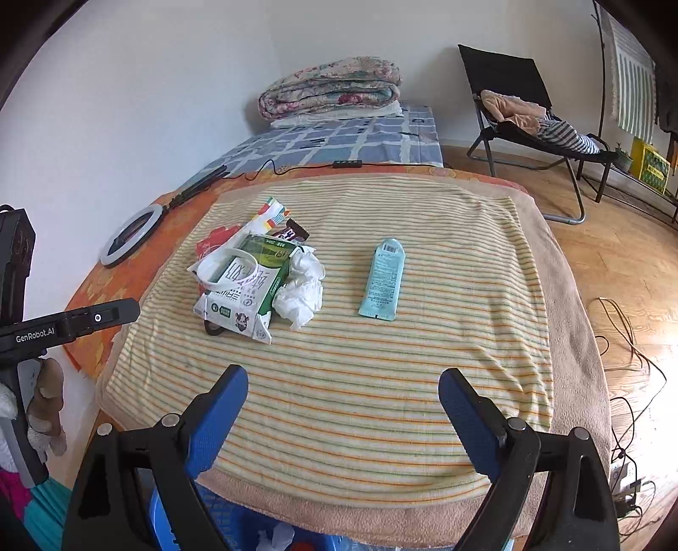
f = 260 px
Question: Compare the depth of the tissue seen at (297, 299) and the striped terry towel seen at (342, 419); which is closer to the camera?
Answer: It looks like the striped terry towel is nearer.

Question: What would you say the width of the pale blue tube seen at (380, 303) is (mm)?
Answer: Best guess: 35 mm.

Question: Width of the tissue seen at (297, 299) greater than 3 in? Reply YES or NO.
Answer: NO

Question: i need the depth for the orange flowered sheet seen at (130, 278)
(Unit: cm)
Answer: Looks like 43.4 cm.

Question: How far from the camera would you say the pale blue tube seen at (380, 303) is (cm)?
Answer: That's 27.1 cm.

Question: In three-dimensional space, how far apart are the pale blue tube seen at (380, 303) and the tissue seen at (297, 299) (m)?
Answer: Roughly 0.085 m.

